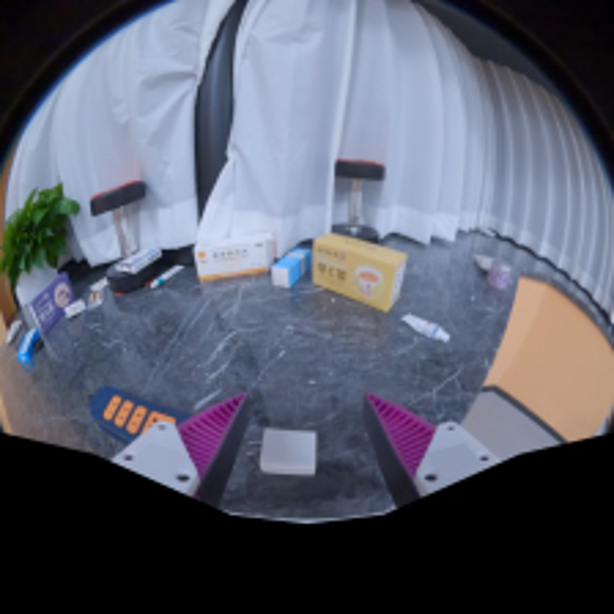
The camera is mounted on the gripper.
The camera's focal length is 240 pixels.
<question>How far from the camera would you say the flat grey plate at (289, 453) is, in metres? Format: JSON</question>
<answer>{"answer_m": 0.192}</answer>
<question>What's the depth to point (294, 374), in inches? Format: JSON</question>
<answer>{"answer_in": 12.2}</answer>
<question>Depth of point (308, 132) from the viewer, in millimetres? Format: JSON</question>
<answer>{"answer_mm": 448}</answer>
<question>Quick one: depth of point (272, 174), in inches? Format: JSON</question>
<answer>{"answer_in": 18.5}</answer>
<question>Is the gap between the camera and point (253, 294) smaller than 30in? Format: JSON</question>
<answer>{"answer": true}</answer>
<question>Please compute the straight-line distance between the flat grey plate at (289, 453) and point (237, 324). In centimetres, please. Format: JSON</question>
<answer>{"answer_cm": 25.0}</answer>
